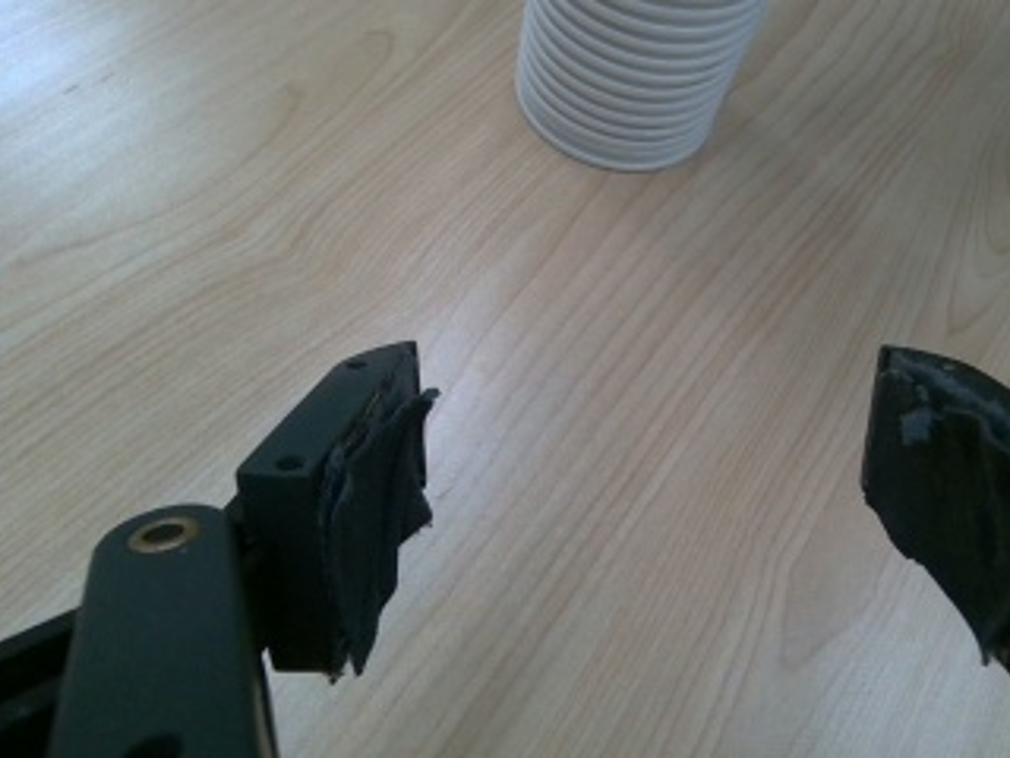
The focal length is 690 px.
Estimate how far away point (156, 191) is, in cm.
20.1
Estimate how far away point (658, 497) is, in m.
0.185
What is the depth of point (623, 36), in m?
0.192
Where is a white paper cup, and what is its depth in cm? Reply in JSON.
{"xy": [626, 61], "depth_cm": 19.9}
